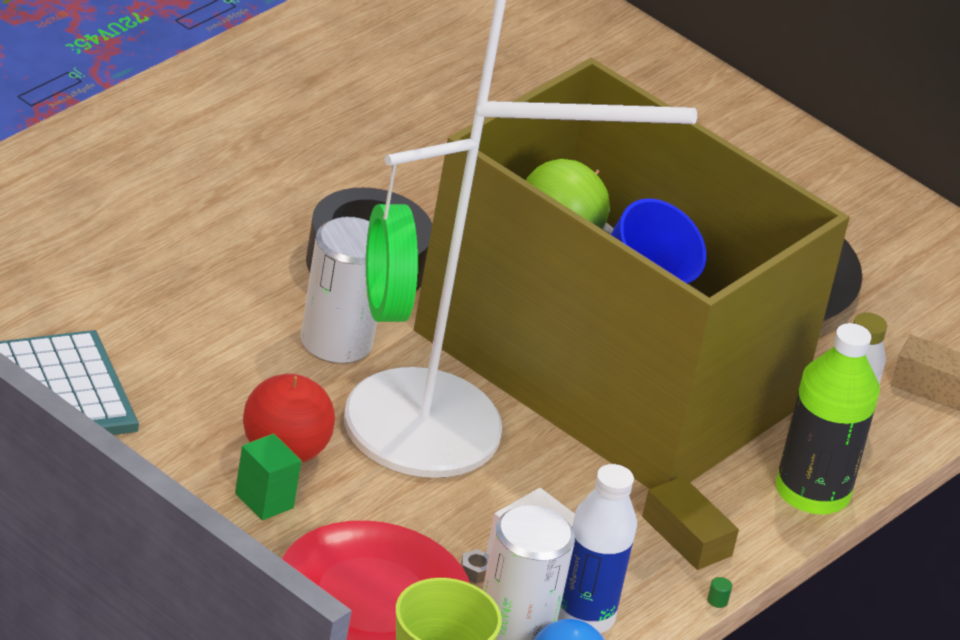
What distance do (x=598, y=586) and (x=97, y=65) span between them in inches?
75.83

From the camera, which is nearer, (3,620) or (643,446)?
(3,620)

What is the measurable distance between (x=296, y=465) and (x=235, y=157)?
19.93 inches

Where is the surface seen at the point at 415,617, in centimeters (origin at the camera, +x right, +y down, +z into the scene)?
(-5.3, 24.3, 343.8)

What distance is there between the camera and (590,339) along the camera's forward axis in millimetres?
3682

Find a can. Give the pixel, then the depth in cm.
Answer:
(339, 294), 372.7 cm

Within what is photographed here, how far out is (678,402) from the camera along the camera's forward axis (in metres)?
3.640

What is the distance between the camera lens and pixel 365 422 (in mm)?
3700

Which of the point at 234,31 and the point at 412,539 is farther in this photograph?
the point at 234,31

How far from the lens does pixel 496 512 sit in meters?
3.566

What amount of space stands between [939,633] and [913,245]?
1.672 feet

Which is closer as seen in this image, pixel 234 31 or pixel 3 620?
pixel 3 620

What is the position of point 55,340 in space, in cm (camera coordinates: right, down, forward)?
(-37.6, 1.8, 372.0)

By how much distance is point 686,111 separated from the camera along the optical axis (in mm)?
3433

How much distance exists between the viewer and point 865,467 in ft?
12.393

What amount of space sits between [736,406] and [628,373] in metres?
0.113

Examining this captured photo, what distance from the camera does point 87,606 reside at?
3.215 meters

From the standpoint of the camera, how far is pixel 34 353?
12.160 ft
